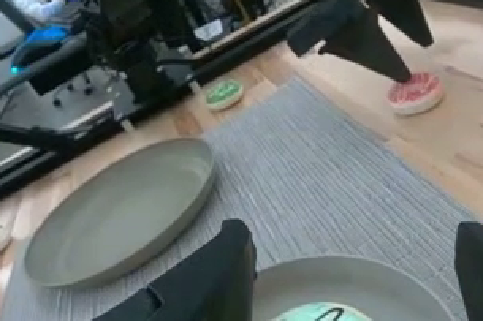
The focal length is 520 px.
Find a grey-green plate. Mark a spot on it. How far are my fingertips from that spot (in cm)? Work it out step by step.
Where the fingertips would meet: pixel (357, 240), depth ≈ 10.9 cm
Grey-green plate: pixel (127, 212), depth ≈ 49.2 cm
Ahead = object depth - fingertip depth = 49.2 - 10.9 = 38.3 cm
Right of the fingertips ≈ -18.3 cm
Down from the fingertips ≈ 3.8 cm
Straight-line distance = sqrt(ahead^2 + right^2 + down^2) = sqrt(38.3^2 + (-18.3)^2 + 3.8^2) = 42.6 cm
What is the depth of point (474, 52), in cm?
48.9
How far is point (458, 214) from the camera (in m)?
0.325
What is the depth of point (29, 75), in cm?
107.1
